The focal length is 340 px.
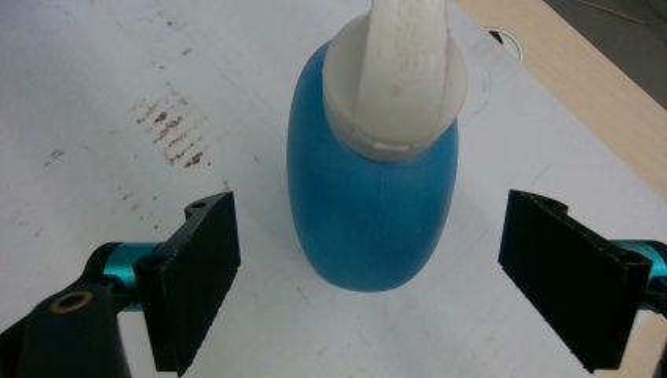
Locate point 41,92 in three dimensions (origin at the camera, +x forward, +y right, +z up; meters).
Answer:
(0.268, -0.230, 0.076)

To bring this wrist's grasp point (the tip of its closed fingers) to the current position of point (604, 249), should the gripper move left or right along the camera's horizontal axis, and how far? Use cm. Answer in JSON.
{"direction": "right", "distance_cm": 4.5}

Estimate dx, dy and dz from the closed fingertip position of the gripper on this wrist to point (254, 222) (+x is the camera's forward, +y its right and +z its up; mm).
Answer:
(141, -67, -19)

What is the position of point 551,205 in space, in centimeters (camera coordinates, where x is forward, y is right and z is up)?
(8.6, 5.5, -0.4)

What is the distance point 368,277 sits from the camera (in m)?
0.101

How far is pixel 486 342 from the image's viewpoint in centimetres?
24.2

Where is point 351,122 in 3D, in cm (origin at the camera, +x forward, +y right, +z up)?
(7.3, 0.4, 1.4)

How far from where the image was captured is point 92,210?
249 millimetres

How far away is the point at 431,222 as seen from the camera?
9.8cm

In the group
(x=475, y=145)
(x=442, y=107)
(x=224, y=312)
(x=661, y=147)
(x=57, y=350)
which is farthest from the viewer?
(x=661, y=147)

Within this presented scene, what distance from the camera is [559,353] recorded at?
243 millimetres

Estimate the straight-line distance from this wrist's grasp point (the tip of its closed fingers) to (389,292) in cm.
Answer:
15.4

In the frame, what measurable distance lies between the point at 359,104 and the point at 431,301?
21.3 centimetres

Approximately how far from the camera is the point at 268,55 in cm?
28.6

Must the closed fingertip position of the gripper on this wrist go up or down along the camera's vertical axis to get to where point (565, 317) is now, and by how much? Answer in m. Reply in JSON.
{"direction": "down", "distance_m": 0.023}

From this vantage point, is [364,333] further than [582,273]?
Yes

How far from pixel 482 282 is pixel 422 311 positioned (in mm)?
50

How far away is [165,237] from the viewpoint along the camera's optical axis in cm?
24.8

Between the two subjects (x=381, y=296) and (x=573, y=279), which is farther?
(x=381, y=296)

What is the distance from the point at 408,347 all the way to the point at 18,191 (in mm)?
304

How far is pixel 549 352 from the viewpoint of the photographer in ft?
0.797

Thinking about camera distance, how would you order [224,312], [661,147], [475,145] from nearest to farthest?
[224,312]
[475,145]
[661,147]

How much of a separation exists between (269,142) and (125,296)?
209mm

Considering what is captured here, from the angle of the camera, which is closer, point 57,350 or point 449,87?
point 57,350

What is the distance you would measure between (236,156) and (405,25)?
0.217 metres

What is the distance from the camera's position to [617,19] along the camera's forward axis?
112.6cm
